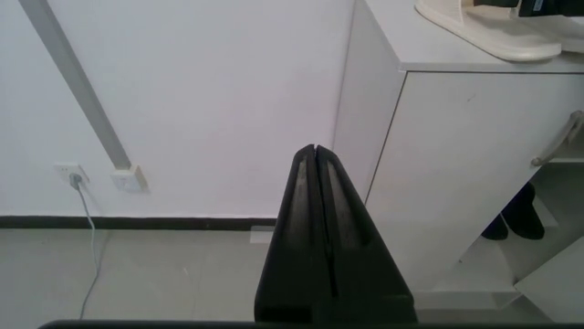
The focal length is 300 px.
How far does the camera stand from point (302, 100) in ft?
1.798

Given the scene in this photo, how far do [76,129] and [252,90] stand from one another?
367 millimetres

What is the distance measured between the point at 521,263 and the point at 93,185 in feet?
3.194

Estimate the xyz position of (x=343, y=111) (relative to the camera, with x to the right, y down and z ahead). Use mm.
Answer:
(93, -96, 503)

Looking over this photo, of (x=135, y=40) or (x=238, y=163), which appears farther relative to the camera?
(x=238, y=163)

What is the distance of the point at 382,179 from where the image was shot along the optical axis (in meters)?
0.354

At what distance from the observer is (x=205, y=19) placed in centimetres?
45.0

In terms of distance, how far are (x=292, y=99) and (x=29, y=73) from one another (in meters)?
0.453

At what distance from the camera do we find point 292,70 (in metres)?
0.509

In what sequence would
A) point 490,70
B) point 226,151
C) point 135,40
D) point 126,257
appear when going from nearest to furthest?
point 490,70
point 135,40
point 226,151
point 126,257

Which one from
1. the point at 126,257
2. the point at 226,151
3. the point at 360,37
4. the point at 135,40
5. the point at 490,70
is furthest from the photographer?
the point at 126,257

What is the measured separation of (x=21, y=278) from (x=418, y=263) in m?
0.927

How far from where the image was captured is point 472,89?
0.271 metres

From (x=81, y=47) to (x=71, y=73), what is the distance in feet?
0.160

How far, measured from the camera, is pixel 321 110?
562 mm

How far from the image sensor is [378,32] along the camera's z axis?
1.009 ft

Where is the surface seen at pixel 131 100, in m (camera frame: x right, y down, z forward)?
(-0.290, -0.125, 0.543)

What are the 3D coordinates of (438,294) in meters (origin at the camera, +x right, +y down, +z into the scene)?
(0.375, 0.315, 0.731)

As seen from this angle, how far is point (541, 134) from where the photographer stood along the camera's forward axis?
1.033ft

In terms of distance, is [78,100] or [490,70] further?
[78,100]

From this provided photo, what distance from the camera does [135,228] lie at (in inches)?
31.96

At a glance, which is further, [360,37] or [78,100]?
[78,100]

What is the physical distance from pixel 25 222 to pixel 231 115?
686 mm
